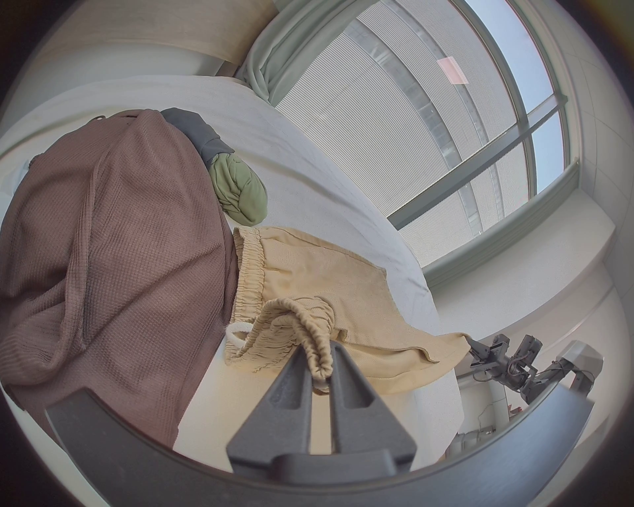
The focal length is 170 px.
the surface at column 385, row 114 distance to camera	897 millimeters.
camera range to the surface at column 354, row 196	892 millimeters.
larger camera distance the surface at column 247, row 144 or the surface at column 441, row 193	The surface at column 441, row 193.
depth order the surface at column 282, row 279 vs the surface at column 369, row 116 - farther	The surface at column 369, row 116.
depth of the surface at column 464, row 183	1044 millimeters.
